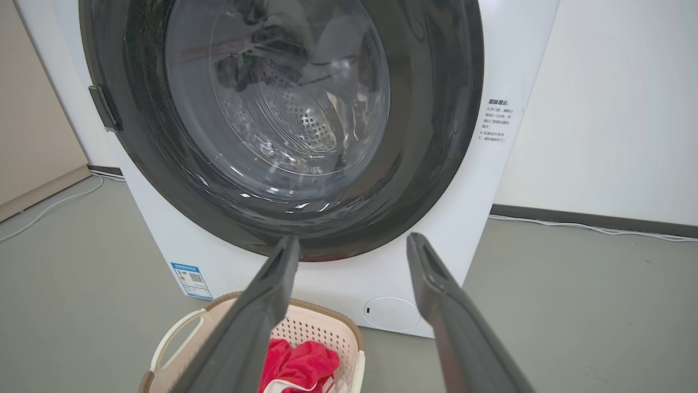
* **the spot at (157,79)-to-spot at (73,159) depth gap:** 30.5 in
* **the spot at (122,118)-to-spot at (148,290) depth gap:** 12.5 in
* **the spot at (349,140)-to-spot at (156,329) depth gap:** 7.9 in
* **lens-to-spot at (139,279) distance:** 28.7 in
* **Euclidean distance the spot at (148,290) to the spot at (349,140):** 26.8 in
* **direct distance the spot at (157,79)–the spot at (139,279):** 23.7 in
